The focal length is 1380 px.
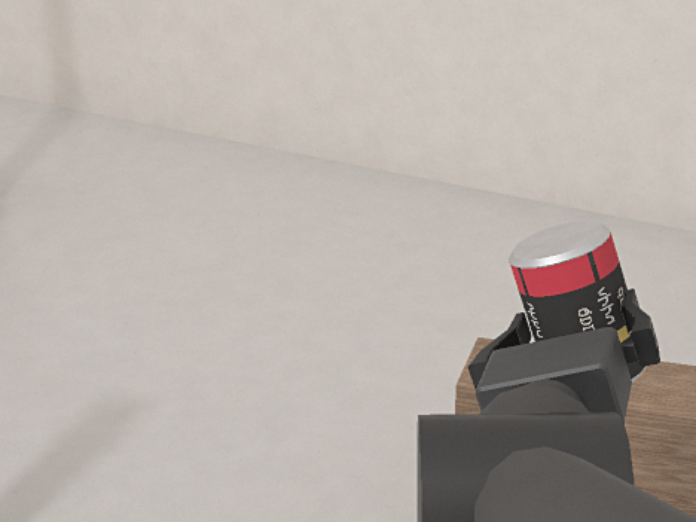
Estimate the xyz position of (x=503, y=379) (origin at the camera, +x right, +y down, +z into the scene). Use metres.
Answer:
(0.096, 0.074, 0.852)

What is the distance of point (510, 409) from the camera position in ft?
2.528

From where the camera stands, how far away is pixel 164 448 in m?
2.551

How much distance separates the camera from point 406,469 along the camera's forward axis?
97.30 inches

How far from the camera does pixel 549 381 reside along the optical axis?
2.728ft

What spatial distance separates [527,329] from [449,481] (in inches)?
11.89

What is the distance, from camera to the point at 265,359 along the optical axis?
2.832 meters

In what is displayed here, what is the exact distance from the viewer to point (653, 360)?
2.900 feet

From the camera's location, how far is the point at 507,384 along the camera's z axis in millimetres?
847

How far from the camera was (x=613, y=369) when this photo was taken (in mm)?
839

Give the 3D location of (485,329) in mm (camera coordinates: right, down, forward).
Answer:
(292, 145, 2922)

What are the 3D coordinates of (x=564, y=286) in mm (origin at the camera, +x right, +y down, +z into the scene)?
(148, 17, 940)

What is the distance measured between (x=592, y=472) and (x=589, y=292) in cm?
31.3

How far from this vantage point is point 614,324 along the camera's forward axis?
0.953 m
